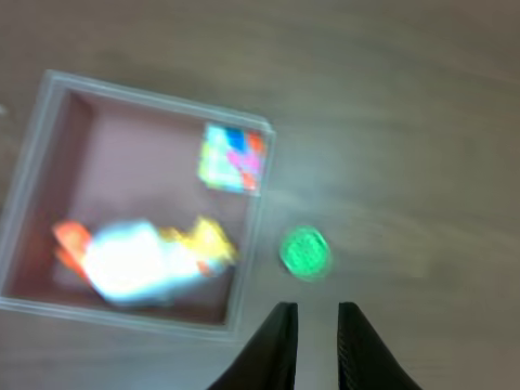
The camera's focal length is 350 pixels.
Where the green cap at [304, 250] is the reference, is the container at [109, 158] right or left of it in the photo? Left.
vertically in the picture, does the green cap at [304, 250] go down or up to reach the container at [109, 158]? Up.
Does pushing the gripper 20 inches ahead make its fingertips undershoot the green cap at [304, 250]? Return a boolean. False
